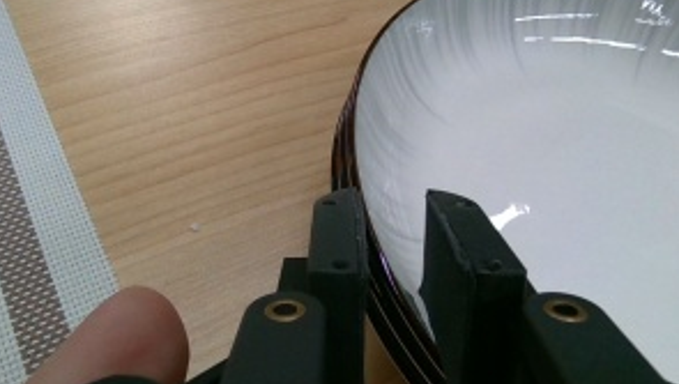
Prompt: Less than 20 cm between the lens and point column 369, row 127? (Y/N)
Response: Y

Prompt: Less than 40 cm between the lens and point column 263, row 185? (Y/N)
Response: Y

Prompt: Less than 40 cm between the lens and point column 525, row 125? (Y/N)
Response: Y

Prompt: Less than 48 cm between the lens and point column 102, row 5? (Y/N)
Response: Y

Prompt: Less than 40 cm between the lens and point column 337, row 17? (Y/N)
Response: Y

Prompt: Less than 30 cm between the lens and point column 521, row 249? (Y/N)
Response: Y

Prompt: Estimate depth: point column 643, row 221. Answer in centimetres. Leave out the unit.
Response: 17.0

Prompt: What's the length of the vector from point column 369, row 127 to point column 521, row 249, in centimetres? Leave out the unit.
Response: 6.3

